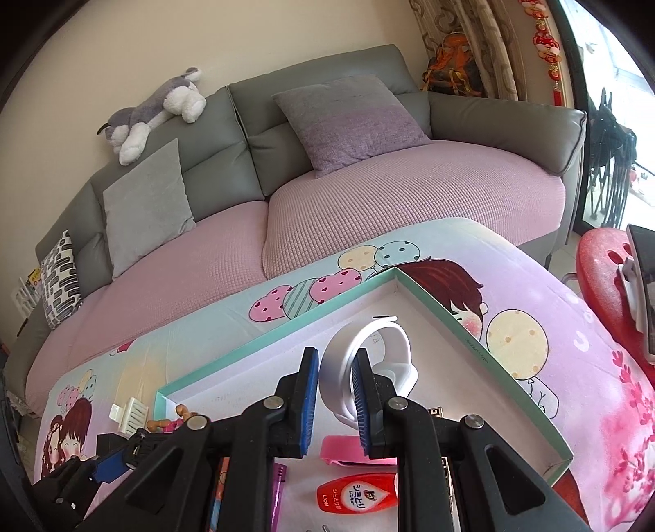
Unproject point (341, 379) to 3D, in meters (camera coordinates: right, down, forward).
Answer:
(0.004, 0.039, 0.105)

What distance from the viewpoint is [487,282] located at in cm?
22.1

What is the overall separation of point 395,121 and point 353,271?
0.65 m

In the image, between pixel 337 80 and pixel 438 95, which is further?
pixel 438 95

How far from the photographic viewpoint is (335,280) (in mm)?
303

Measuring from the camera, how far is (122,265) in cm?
65.3

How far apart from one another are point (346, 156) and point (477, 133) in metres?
0.46

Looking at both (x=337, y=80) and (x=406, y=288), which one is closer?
(x=406, y=288)

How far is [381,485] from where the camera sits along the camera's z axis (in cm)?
10.9

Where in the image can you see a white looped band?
(335, 374)

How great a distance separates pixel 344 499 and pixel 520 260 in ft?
0.95

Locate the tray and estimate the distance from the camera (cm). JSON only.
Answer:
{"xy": [287, 332], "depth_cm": 23.1}

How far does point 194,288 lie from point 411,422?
0.47m

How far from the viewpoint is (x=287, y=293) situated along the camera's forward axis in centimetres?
31.2

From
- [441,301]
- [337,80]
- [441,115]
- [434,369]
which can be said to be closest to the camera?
[434,369]

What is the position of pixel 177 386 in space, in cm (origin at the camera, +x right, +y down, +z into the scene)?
(-16.2, 10.2, 21.5)

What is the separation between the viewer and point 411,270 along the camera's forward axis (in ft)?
0.88

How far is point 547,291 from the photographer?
18.7 centimetres

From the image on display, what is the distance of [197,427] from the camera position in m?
0.06
